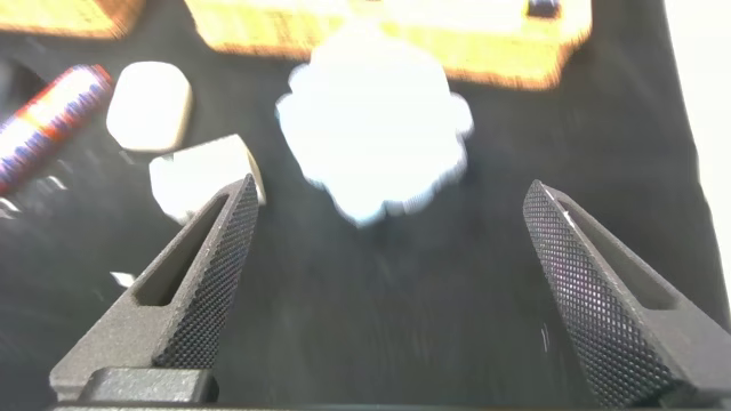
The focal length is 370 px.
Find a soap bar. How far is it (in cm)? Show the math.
Position in the image: (151, 103)
Endpoints: (111, 97), (188, 116)
Apparent span = sqrt((188 - 111)^2 + (116 - 97)^2) = 79 px
Actual span ≈ 7.5 cm
Distance = focal length * actual span / apparent span = 370 * 7.5 / 79 = 35.1 cm
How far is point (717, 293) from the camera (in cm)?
29.8
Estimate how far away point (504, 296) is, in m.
0.304
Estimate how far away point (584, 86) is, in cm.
37.7
